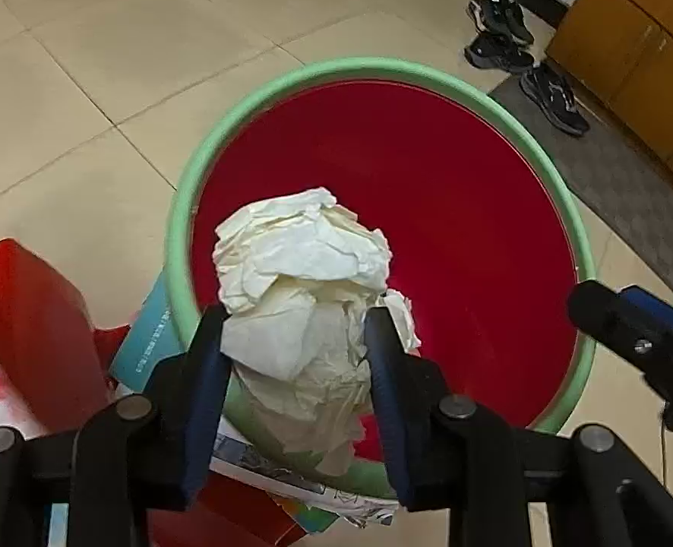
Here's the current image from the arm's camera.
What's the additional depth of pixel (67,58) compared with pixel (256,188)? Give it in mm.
623 mm
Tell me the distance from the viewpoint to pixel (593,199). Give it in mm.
1142 mm
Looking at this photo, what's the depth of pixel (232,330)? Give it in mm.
107 mm
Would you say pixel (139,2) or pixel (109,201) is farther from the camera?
pixel (139,2)
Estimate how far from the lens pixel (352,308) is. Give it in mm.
117 mm
